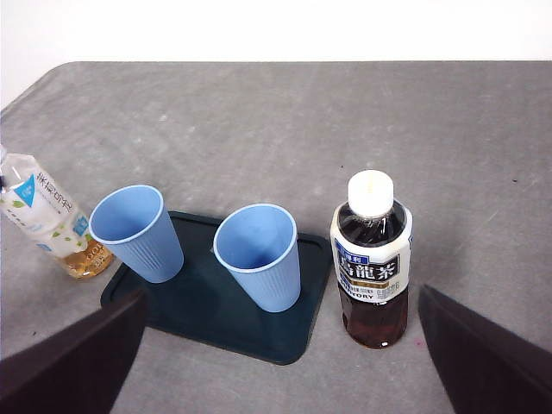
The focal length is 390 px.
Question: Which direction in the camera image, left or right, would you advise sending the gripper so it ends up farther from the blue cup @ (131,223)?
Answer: right

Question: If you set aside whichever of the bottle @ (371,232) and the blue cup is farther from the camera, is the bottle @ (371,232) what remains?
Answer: yes

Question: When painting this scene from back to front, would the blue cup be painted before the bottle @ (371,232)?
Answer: yes

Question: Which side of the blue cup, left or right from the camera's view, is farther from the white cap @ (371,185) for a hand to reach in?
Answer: left

